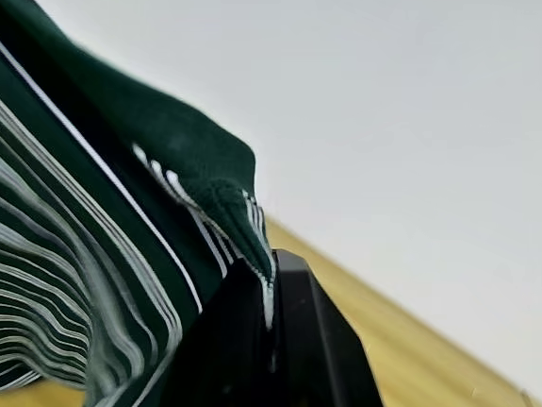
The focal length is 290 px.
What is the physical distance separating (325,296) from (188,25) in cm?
63.5

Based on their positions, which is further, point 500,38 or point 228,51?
point 228,51

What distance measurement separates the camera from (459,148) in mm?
457

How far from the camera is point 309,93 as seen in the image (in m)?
0.51

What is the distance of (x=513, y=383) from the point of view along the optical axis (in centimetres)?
53.0

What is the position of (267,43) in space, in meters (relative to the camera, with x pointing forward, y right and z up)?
(0.518, -0.006, 0.274)

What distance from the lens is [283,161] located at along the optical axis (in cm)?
56.0

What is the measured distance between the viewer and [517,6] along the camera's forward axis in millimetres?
385

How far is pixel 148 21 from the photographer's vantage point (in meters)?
0.60

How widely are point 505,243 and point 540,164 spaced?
13.5 cm

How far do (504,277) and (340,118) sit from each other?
1.326 feet

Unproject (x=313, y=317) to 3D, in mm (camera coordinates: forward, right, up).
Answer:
(61, 9, -25)

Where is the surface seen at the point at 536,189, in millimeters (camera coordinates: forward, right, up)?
(438, 419, 22)

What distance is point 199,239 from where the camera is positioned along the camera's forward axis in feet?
0.29

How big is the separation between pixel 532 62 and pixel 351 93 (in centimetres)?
24.9

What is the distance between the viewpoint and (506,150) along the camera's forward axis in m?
0.44

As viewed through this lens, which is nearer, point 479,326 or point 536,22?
point 536,22

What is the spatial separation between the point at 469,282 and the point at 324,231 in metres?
0.28

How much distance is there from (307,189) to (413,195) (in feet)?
0.62

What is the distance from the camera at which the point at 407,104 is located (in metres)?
0.46
